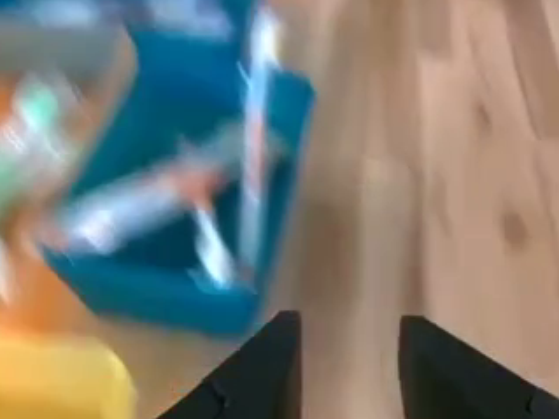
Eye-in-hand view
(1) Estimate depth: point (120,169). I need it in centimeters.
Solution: approx. 37.2cm
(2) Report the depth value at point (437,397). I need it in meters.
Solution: approx. 0.080m
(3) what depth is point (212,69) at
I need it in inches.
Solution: approx. 16.1in
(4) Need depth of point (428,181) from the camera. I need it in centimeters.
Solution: approx. 43.0cm
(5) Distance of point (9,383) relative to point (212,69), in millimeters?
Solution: approx. 241mm
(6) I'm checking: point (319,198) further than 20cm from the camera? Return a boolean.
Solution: true
